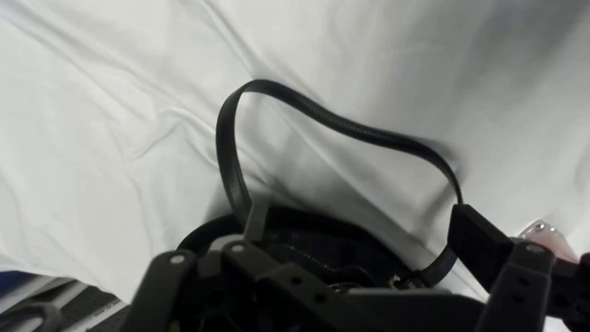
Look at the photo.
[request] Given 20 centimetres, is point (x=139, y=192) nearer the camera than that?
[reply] No.
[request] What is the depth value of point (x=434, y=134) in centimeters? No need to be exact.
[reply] 30 centimetres.
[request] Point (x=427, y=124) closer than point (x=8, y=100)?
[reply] Yes.
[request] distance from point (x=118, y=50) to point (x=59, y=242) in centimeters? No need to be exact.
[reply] 32 centimetres.
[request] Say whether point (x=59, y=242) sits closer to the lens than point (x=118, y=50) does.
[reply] No.
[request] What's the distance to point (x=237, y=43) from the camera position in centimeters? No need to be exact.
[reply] 30 centimetres.
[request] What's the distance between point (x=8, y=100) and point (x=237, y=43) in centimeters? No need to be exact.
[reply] 30 centimetres.
